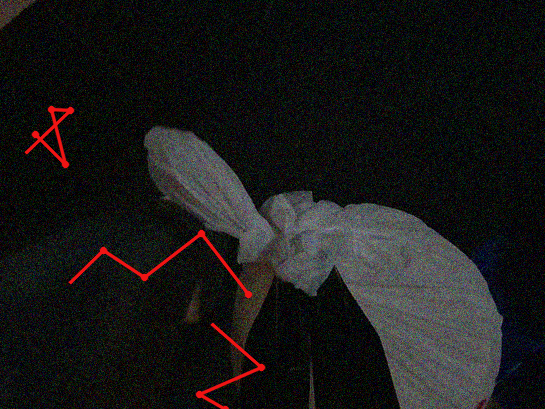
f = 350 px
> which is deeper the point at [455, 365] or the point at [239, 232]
point at [455, 365]
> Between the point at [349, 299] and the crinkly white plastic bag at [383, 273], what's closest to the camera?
point at [349, 299]
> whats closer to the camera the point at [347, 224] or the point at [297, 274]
point at [297, 274]
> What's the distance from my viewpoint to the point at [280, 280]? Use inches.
3.3
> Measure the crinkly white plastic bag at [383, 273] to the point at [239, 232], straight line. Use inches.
2.3
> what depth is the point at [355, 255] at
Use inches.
4.8
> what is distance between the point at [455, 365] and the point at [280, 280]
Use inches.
3.3
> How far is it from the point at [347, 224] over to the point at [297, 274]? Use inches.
1.8
